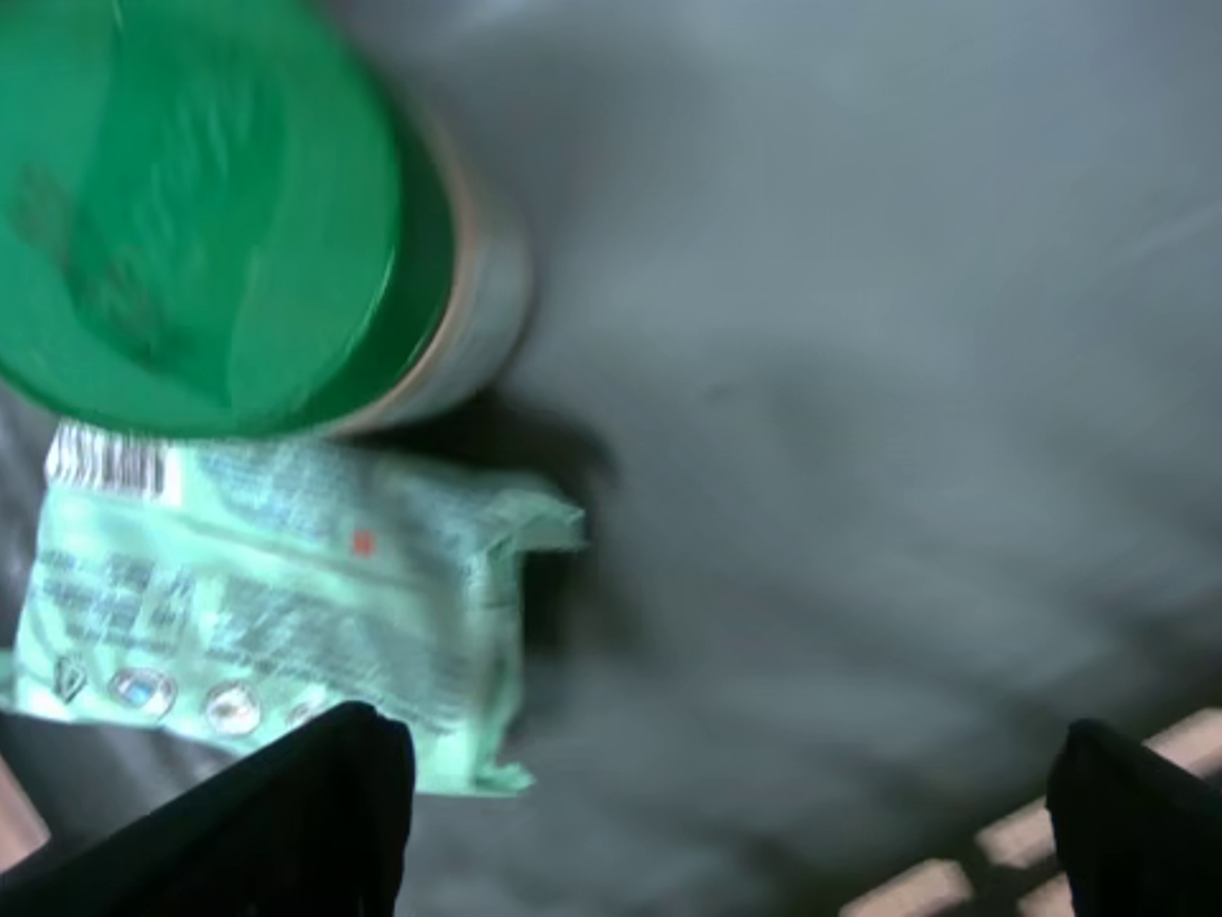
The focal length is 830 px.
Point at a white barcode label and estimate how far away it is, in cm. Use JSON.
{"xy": [100, 462], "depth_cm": 16.9}
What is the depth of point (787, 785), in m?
0.205
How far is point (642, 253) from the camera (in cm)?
19.3
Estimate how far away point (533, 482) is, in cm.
19.7
